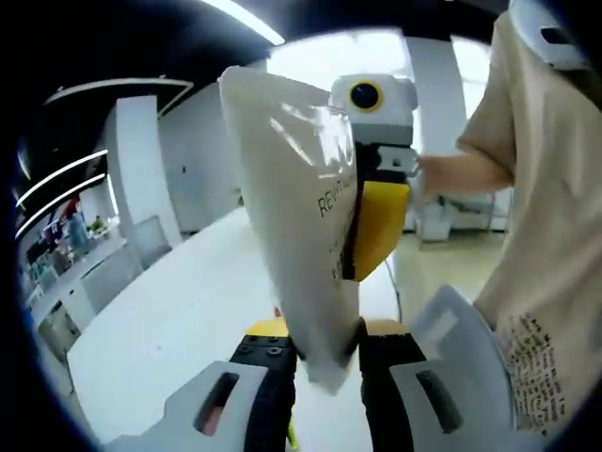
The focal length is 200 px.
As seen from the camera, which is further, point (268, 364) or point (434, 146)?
point (434, 146)

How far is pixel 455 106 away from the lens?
4.936ft

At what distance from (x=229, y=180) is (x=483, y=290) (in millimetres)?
2843

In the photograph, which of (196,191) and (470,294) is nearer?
(470,294)

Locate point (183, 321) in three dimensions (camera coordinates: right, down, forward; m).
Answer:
(-0.416, 0.272, 0.456)

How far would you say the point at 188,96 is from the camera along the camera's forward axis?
202.2 centimetres

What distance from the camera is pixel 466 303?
0.26 meters

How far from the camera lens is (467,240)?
194.7 cm

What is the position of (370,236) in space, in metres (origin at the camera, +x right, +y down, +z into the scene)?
(0.020, 0.002, 0.080)

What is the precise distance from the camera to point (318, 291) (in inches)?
2.53

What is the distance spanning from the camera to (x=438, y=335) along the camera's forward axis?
30.1 cm

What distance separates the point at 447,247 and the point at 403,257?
1.901 ft

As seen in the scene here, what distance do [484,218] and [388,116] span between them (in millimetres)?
2635

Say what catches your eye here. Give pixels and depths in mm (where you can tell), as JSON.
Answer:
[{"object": "white table", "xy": [179, 320], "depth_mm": 459}, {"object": "white REVITALIFT tube", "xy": [293, 179]}]

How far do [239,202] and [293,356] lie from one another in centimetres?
281.3

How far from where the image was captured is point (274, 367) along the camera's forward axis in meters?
0.06

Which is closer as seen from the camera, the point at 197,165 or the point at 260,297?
the point at 260,297

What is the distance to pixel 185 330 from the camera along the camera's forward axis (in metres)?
0.42
